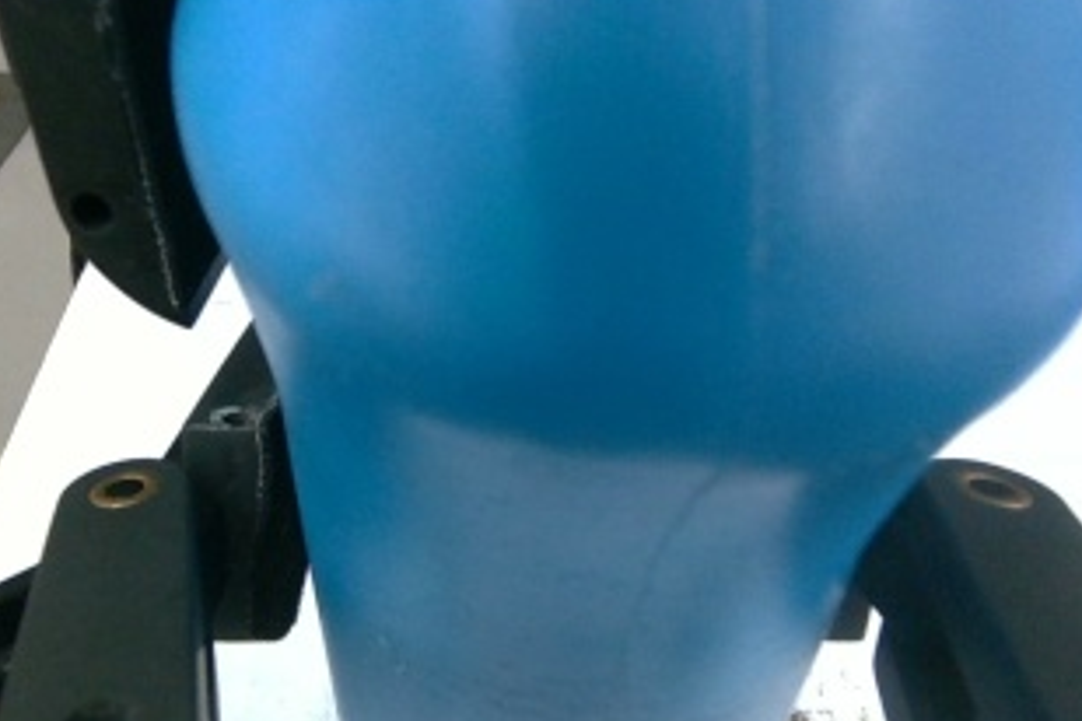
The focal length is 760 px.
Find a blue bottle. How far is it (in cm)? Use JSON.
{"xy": [663, 162], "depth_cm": 3.9}
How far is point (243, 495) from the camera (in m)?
0.08
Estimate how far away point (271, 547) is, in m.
0.08
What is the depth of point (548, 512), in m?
0.05
